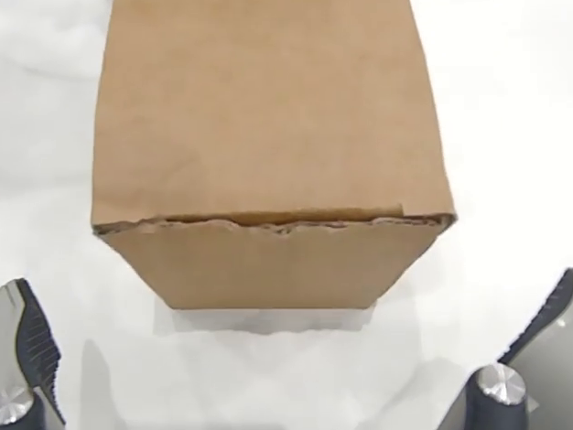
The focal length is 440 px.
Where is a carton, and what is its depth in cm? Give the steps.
Location: (265, 109)
Opposite edges: (94, 138), (440, 136)
Span in the image = √((440 − 94)² + (138 − 136)²) = 346 px
Actual span ≈ 8.0 cm
Depth = focal length × actual span / span in the image = 440 × 8.0 / 346 = 10.2 cm
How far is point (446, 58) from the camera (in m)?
0.213
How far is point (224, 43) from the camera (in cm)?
11.4
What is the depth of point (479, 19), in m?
0.221
